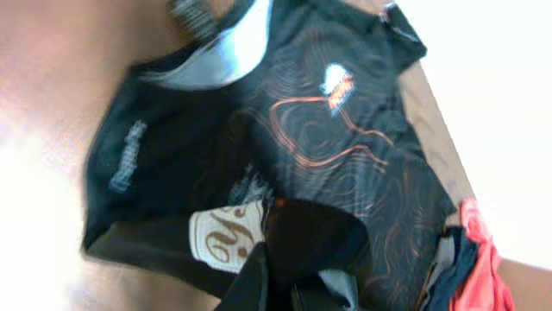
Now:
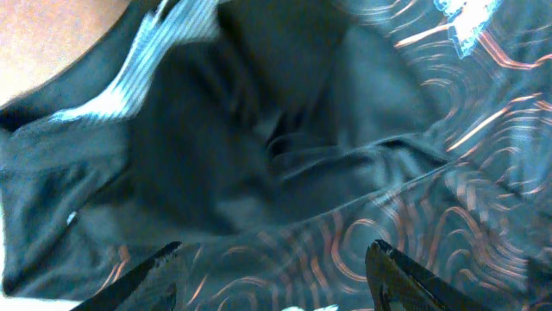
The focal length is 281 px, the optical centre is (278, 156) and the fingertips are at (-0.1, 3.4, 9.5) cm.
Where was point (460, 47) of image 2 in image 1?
[331, 112]
